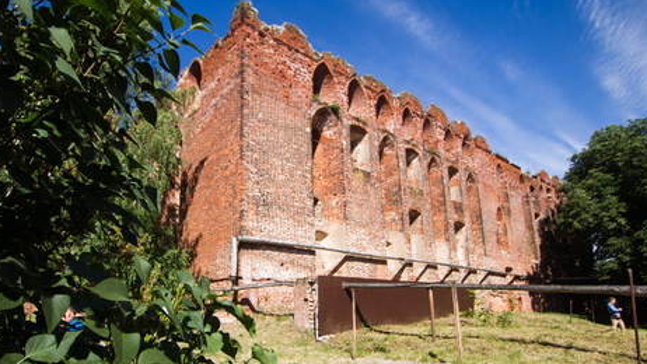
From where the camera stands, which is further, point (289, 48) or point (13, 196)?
point (289, 48)

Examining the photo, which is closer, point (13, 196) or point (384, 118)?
point (13, 196)

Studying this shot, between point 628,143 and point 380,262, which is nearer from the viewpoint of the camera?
point 380,262

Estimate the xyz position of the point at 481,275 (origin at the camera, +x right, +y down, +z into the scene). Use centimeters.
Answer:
(813, 487, 2330)

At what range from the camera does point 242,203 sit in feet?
41.3

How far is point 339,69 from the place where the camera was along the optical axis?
17368mm

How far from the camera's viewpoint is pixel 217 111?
14.3 m

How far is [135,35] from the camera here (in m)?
1.09

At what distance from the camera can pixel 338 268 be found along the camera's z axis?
14.9 meters

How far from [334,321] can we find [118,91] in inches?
407

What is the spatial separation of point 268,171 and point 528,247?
21.4m

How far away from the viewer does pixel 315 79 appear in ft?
56.8

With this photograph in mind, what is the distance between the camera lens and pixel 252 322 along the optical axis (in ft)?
4.32

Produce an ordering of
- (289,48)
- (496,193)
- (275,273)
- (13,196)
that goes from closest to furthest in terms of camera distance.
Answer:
(13,196), (275,273), (289,48), (496,193)

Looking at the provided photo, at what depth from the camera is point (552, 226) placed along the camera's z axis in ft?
104

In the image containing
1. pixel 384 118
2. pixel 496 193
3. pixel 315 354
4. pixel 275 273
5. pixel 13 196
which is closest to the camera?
pixel 13 196

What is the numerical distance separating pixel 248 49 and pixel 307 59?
8.85 ft

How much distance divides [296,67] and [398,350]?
1021 centimetres

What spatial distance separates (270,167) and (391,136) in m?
7.53

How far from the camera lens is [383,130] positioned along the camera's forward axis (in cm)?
1909

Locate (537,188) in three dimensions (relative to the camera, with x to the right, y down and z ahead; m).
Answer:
(14.96, 0.46, 32.12)

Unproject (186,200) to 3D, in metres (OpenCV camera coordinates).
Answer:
(-4.85, 0.66, 14.85)

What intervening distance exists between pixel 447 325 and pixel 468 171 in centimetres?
1387
